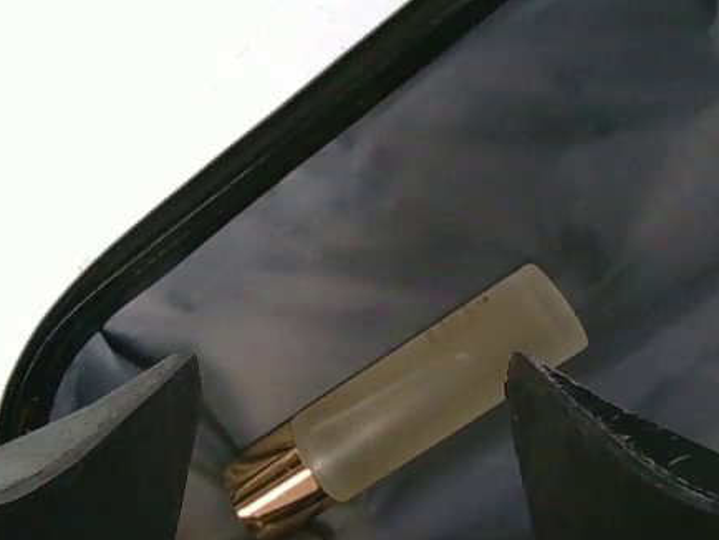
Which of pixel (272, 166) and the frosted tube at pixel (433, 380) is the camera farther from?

The frosted tube at pixel (433, 380)

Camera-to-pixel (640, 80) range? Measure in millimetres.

Around 283 millimetres

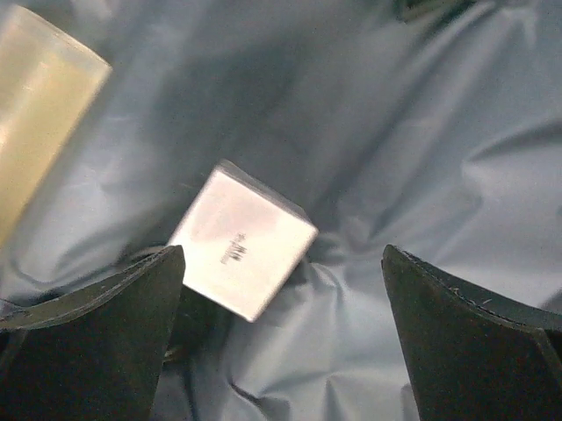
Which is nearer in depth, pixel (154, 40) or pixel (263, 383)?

Pixel (154, 40)

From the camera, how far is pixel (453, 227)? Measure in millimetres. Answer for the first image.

Around 273 millimetres

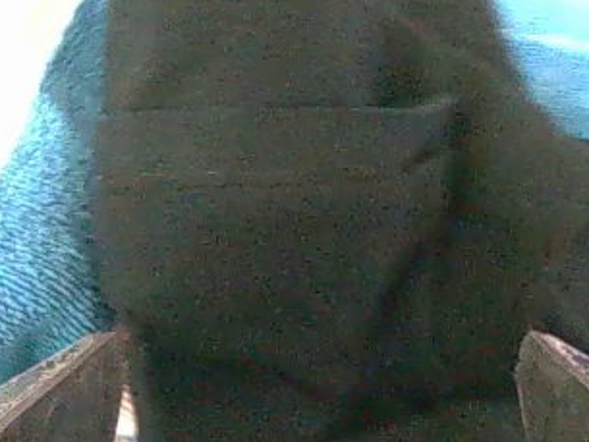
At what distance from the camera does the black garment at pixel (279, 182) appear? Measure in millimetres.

Around 159 millimetres

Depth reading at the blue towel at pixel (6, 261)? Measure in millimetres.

Around 166 millimetres

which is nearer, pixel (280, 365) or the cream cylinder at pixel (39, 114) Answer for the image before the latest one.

The cream cylinder at pixel (39, 114)

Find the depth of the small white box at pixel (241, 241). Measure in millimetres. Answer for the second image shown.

Around 162 millimetres

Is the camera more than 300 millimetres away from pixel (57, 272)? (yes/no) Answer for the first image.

Yes

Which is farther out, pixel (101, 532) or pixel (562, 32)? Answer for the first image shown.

Pixel (562, 32)

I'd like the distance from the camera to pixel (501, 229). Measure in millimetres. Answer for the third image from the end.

Around 286 millimetres

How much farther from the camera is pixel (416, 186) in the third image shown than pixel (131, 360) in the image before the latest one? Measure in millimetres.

71 millimetres

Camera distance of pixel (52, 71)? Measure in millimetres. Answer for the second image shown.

Around 160 millimetres

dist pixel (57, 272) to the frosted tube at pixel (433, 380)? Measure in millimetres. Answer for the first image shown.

Around 235 millimetres

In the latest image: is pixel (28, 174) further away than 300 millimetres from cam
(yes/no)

No

